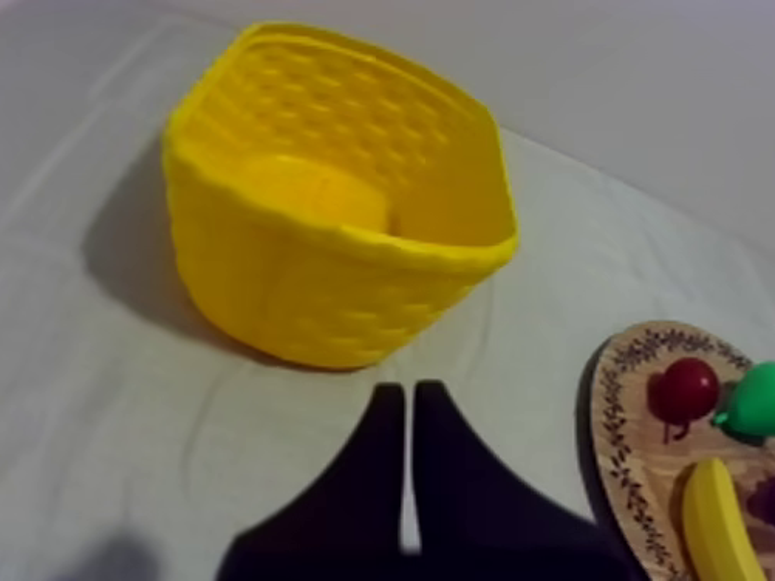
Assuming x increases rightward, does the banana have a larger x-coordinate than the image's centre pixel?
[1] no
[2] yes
2
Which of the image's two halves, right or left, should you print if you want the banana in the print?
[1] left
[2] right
2
